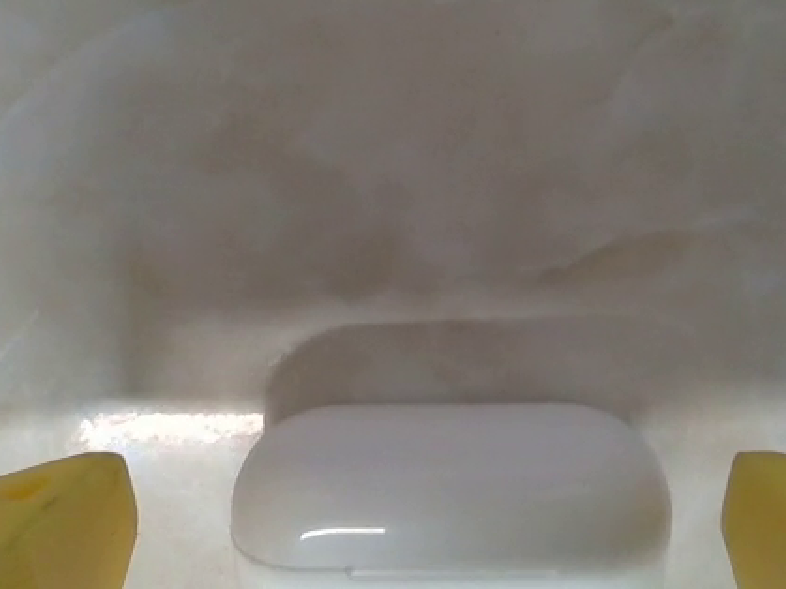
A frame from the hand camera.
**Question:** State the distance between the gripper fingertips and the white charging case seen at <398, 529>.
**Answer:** 0.6 centimeters

